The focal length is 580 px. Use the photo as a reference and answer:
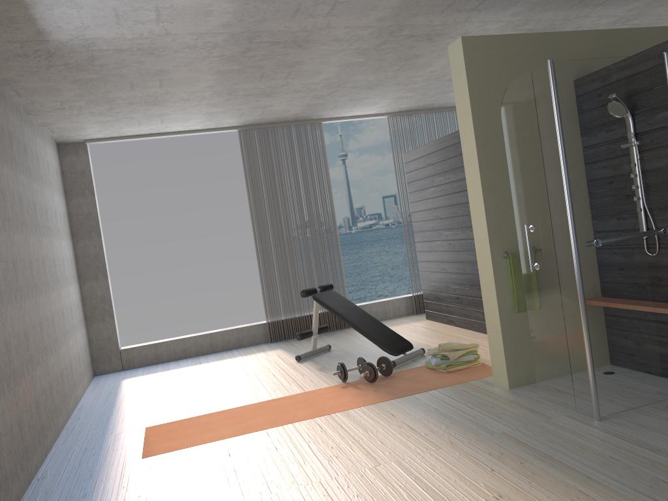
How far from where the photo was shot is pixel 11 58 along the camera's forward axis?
391 centimetres

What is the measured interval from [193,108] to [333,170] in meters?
31.7

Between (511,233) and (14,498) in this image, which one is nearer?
(14,498)

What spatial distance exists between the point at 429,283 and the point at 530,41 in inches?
141

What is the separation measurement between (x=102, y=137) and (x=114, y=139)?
129mm

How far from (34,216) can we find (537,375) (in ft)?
13.8

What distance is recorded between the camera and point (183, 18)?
3.67 metres

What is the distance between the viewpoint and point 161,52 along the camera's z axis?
4.22 meters

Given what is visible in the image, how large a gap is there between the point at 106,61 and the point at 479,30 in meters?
2.97

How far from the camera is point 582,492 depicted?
2.54 m

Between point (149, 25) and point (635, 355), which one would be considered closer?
point (635, 355)

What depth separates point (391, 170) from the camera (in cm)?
3657

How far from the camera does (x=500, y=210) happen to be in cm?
411

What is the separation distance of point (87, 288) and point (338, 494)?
16.4 feet

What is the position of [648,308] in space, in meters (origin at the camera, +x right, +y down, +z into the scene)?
(1.86, 0.35, 3.42)

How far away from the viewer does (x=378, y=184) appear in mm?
36811

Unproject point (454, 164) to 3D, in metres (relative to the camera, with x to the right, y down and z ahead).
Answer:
(1.28, -0.92, 6.17)

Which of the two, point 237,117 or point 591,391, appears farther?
point 237,117

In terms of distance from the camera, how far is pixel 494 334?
420cm

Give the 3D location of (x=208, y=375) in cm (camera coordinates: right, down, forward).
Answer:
(-131, 130, 602)

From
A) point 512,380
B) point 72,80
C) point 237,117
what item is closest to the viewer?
point 512,380

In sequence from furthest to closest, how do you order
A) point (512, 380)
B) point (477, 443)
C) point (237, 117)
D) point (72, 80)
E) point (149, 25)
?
point (237, 117)
point (72, 80)
point (512, 380)
point (149, 25)
point (477, 443)

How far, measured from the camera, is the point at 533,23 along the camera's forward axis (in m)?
4.80
